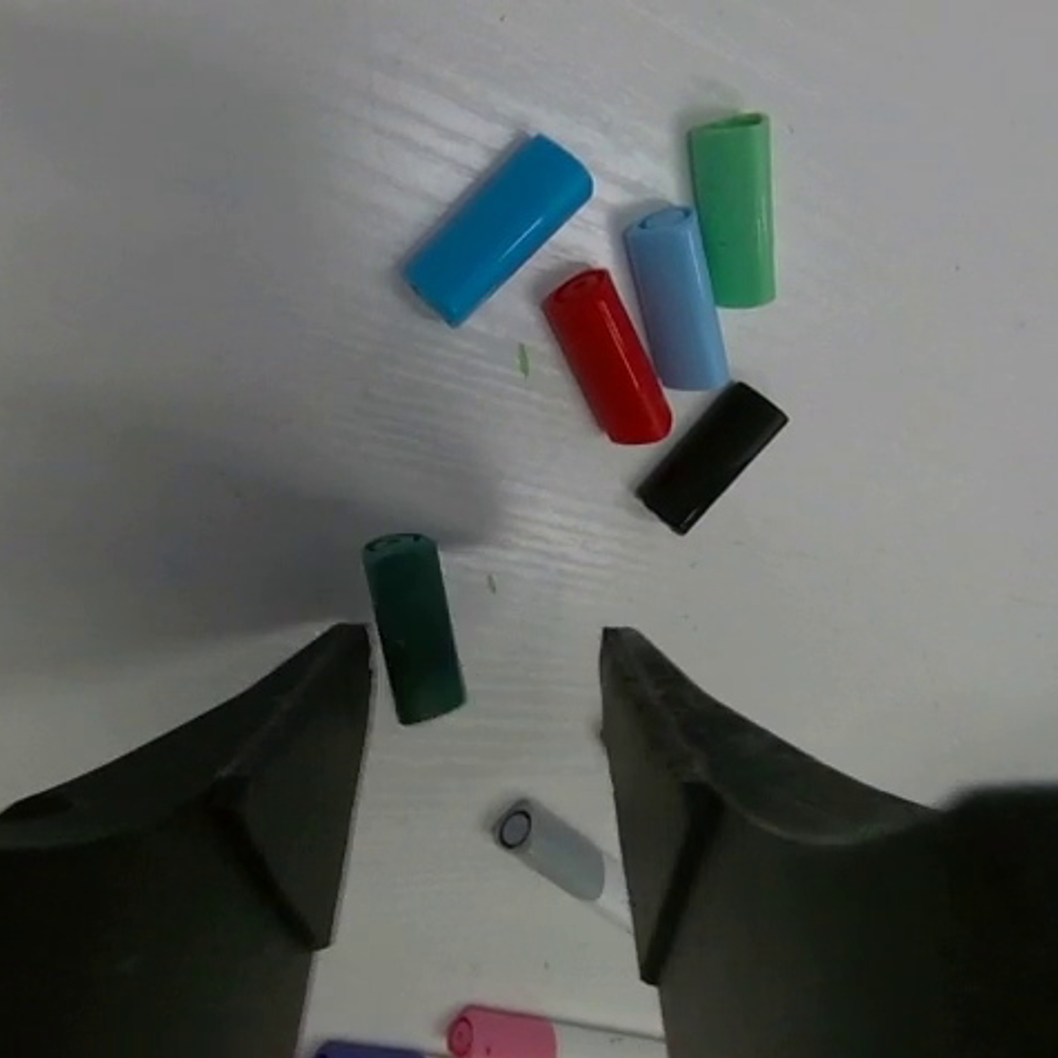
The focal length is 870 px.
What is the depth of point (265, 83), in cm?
11.5
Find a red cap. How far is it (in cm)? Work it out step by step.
Position in the image: (605, 356)
Opposite edges: (570, 279), (645, 443)
Apparent size = sqrt((645 - 570)^2 + (443 - 279)^2) = 180 px
Real size: about 3.2 cm
Depth = focal length * real size / apparent size = 870 * 3.2 / 180 = 15.5 cm
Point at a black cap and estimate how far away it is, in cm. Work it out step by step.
Position in the image: (712, 456)
Opposite edges: (656, 517), (764, 395)
Apparent size = sqrt((764 - 656)^2 + (517 - 395)^2) = 163 px
Real size: about 3.0 cm
Depth = focal length * real size / apparent size = 870 * 3.0 / 163 = 16.0 cm
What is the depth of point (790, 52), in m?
0.142
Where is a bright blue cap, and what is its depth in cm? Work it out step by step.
Position in the image: (498, 196)
Opposite edges: (421, 301), (570, 151)
Apparent size = sqrt((570 - 421)^2 + (301 - 151)^2) = 211 px
Real size: about 3.1 cm
Depth = focal length * real size / apparent size = 870 * 3.1 / 211 = 12.8 cm
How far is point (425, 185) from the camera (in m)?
0.129
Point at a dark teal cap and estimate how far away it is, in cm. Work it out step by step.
Position in the image: (416, 627)
Opposite edges: (379, 634), (449, 620)
Apparent size = sqrt((449 - 379)^2 + (634 - 620)^2) = 71 px
Real size: about 1.2 cm
Depth = focal length * real size / apparent size = 870 * 1.2 / 71 = 14.7 cm
